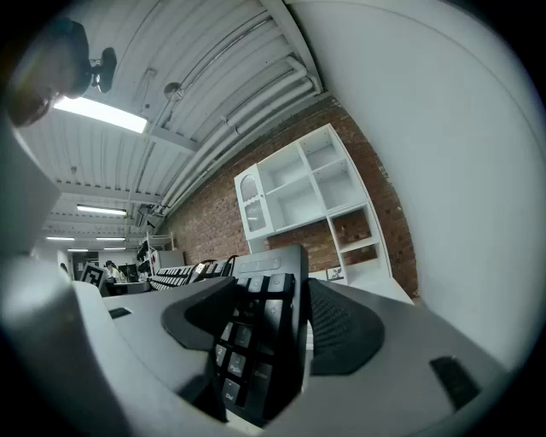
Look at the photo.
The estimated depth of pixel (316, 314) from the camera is 8.4 centimetres.
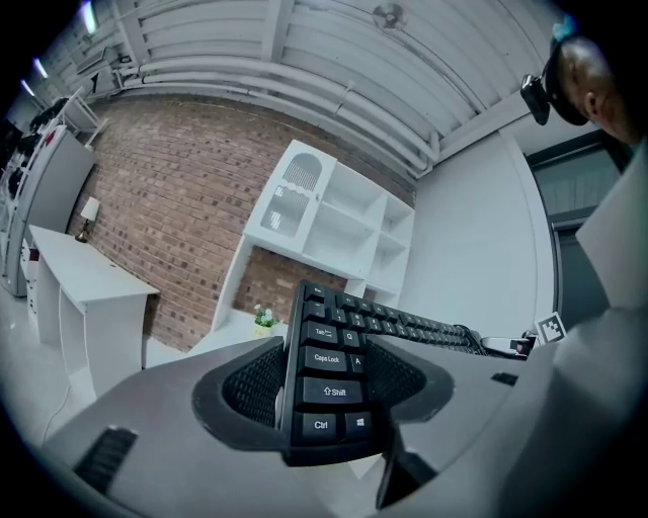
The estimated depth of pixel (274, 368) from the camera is 9.0 centimetres.
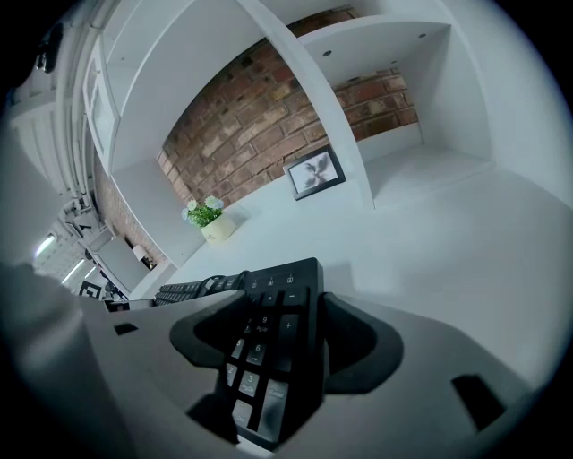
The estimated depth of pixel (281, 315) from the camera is 9.6 centimetres.
